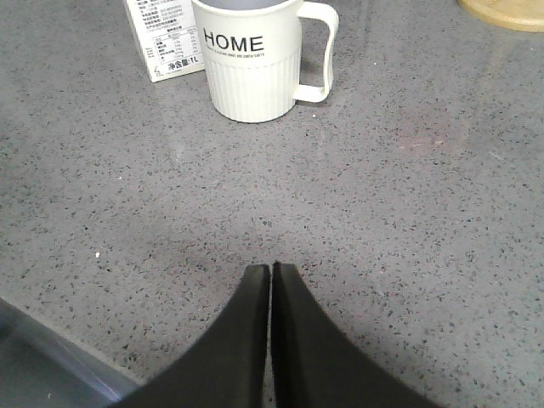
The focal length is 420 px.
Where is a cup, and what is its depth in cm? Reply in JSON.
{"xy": [252, 44], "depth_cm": 28.8}
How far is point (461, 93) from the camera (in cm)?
36.4
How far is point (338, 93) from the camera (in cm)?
36.8
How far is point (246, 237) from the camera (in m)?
0.270
